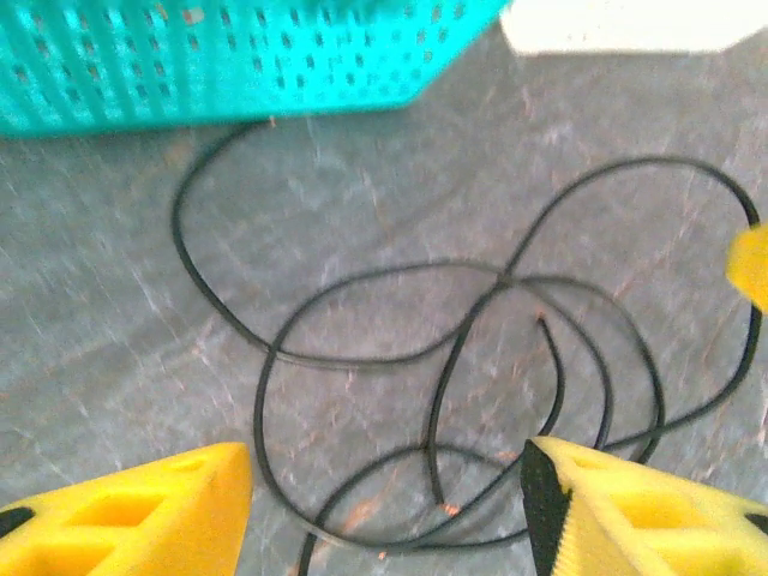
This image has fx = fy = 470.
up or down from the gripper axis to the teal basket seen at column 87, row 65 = up
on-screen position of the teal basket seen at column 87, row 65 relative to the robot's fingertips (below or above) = above
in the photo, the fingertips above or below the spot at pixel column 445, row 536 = above
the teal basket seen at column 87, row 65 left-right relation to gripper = left
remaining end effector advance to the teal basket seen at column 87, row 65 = 0.096 meters
